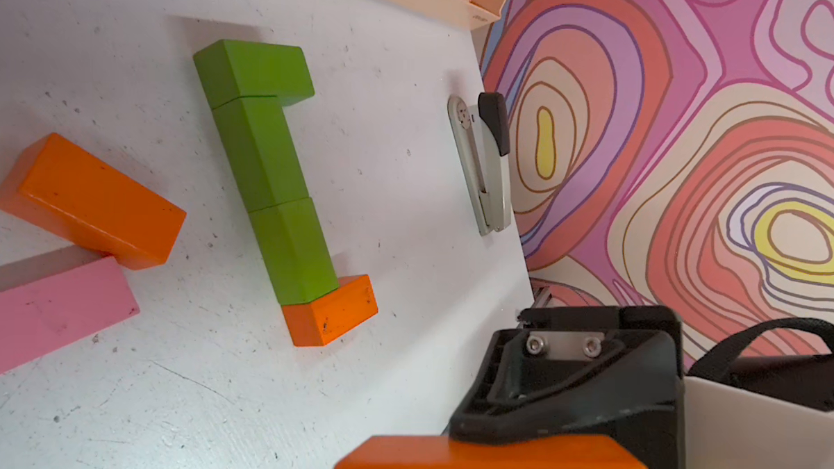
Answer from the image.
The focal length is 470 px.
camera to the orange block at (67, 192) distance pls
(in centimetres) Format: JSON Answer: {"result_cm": 19.6}
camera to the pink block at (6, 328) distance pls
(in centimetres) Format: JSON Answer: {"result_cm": 18.7}
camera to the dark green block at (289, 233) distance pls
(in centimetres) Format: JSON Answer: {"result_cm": 29.5}
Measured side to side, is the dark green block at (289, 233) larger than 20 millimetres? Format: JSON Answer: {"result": true}
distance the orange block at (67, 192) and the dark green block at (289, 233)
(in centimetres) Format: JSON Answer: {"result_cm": 11.2}
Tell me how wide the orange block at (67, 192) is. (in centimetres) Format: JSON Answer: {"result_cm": 3.7}
